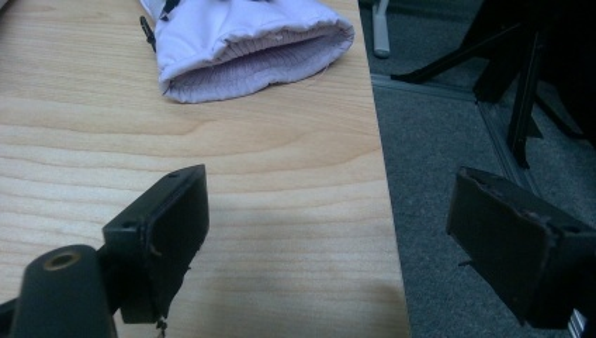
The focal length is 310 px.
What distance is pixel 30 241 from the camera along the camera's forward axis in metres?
0.113

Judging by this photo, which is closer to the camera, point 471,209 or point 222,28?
point 471,209

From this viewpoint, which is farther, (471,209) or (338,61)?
(338,61)

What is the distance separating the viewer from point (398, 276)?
0.119m

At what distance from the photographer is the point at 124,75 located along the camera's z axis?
0.178 meters

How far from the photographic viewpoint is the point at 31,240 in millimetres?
113

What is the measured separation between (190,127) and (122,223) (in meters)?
0.102

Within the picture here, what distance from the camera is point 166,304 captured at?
6.9cm

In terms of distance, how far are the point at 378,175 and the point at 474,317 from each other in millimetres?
758

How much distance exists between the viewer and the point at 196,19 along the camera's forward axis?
6.36 inches

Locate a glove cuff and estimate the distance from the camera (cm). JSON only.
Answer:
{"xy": [246, 42], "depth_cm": 15.6}

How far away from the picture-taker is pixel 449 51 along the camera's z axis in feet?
4.801

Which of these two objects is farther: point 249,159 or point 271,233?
point 249,159

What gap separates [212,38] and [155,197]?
0.111 metres

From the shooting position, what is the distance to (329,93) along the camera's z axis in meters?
0.186

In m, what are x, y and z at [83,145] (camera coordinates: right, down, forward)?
(-0.101, -0.011, 0.143)

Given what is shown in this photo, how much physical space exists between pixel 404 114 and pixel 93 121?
111.4 cm

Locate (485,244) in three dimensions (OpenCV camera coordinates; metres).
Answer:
(0.048, 0.019, 0.077)
